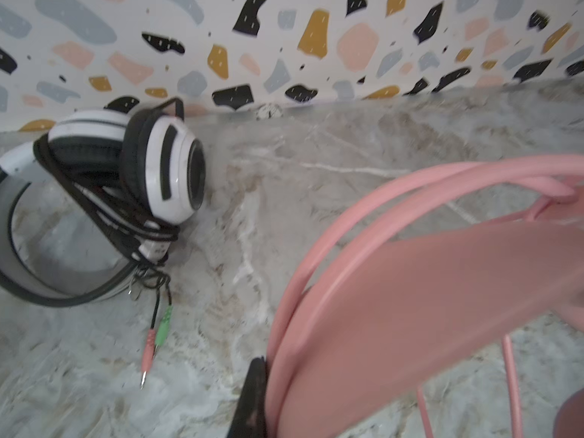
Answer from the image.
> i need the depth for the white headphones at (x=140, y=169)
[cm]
approximately 20 centimetres
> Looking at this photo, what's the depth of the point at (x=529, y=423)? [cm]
approximately 25 centimetres
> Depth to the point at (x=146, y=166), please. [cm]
approximately 20 centimetres
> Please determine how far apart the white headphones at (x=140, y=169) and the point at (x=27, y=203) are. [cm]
approximately 19 centimetres
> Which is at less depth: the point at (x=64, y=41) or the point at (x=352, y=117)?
the point at (x=64, y=41)
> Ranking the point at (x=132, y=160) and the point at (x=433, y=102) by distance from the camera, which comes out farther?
the point at (x=433, y=102)
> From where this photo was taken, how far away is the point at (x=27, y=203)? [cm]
approximately 27 centimetres
